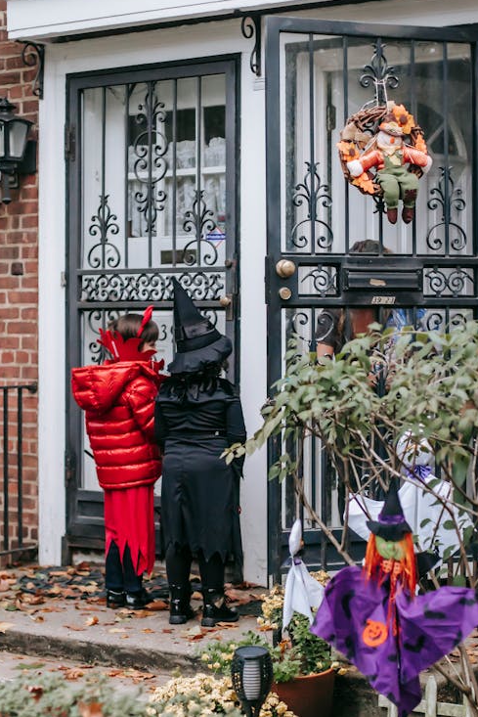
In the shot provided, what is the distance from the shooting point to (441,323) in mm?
6063

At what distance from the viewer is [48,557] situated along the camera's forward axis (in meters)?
7.49

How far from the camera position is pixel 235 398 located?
19.9 ft

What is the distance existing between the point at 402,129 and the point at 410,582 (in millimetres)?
2320

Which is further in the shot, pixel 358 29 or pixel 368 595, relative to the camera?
pixel 358 29

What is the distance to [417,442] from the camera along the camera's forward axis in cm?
426

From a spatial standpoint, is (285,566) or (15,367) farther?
(15,367)

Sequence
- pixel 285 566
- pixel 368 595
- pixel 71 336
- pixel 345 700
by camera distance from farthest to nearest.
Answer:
pixel 71 336
pixel 285 566
pixel 345 700
pixel 368 595

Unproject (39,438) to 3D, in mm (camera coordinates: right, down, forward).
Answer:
(-1134, 456, 7450)

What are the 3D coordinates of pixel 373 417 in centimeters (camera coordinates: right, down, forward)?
(46, 20, 446)

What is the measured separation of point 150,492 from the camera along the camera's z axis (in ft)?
21.2

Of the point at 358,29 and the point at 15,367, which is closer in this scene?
the point at 358,29

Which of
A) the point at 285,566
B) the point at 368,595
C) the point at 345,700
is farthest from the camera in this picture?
the point at 285,566

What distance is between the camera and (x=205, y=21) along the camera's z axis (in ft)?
22.4

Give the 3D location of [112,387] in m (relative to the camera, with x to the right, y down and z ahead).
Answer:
(-0.60, 0.14, 6.23)

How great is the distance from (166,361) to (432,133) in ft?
6.48

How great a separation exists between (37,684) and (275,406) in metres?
1.42

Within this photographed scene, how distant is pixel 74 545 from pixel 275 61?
10.2 ft

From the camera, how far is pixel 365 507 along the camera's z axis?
447cm

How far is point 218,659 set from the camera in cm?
512

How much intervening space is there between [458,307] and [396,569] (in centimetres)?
213

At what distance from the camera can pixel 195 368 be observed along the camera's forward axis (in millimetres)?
5937

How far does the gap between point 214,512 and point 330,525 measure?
2.12 feet
